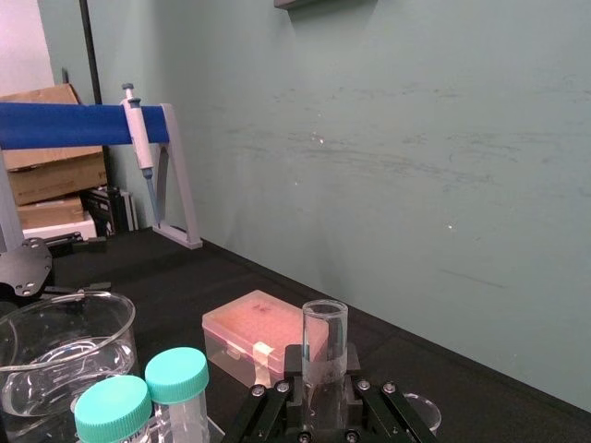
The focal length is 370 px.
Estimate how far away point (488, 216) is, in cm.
62.4
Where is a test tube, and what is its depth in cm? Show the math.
Position in the image: (325, 343)
Edge pixels: (302, 365), (346, 365)
Size in pixels = 346 - 302 = 44 px
Real size ≈ 1.8 cm
Distance from the camera = focal length * real size / size in pixels = 370 * 1.8 / 44 = 15.1 cm
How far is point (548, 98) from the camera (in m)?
0.53
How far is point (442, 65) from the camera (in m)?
0.62
